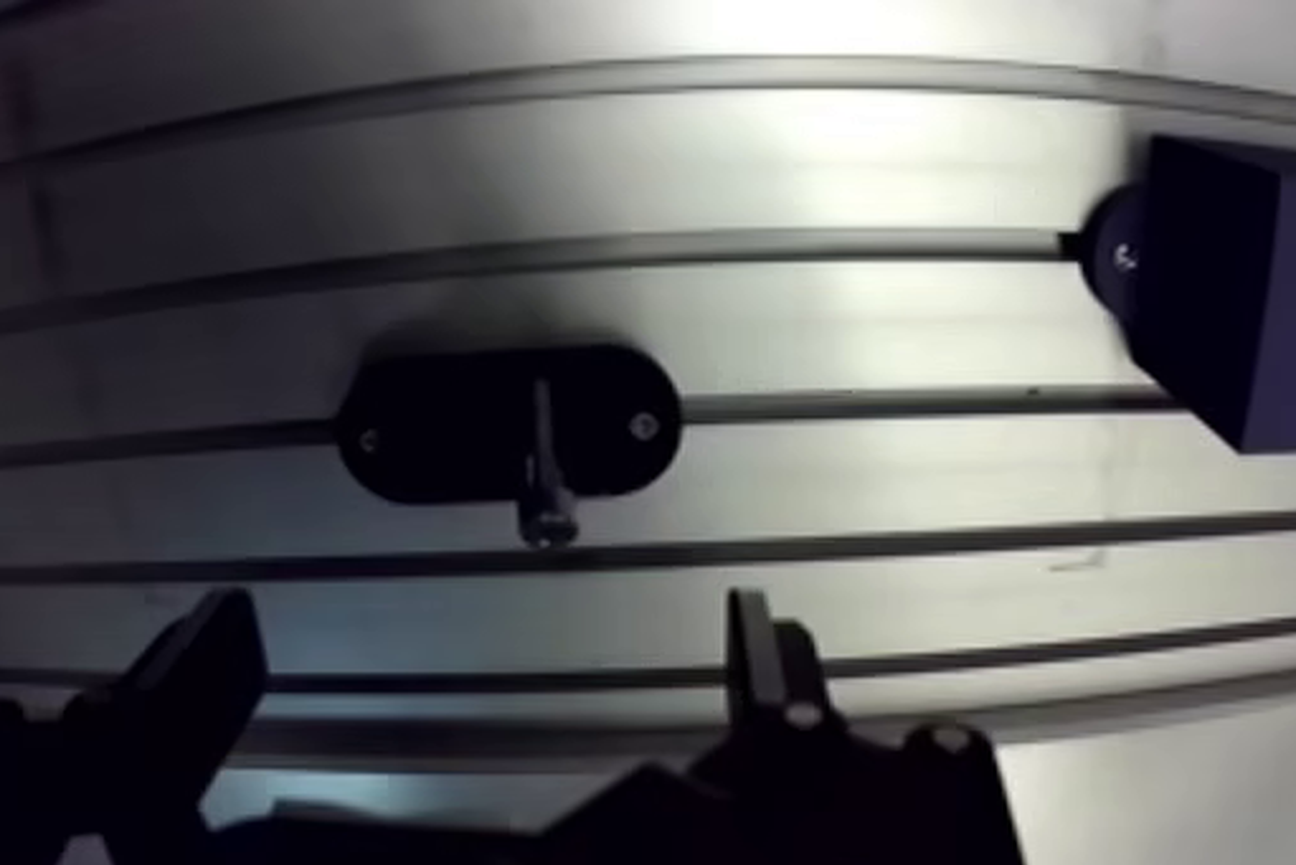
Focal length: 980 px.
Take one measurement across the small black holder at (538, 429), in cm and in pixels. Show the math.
Actual size ≈ 10.1 cm
Edges: (344, 457), (679, 440)
Size in pixels = sqrt((679 - 344)^2 + (457 - 440)^2) = 335 px
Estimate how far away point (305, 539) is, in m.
0.312
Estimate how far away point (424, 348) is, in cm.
28.2
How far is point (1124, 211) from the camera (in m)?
0.253
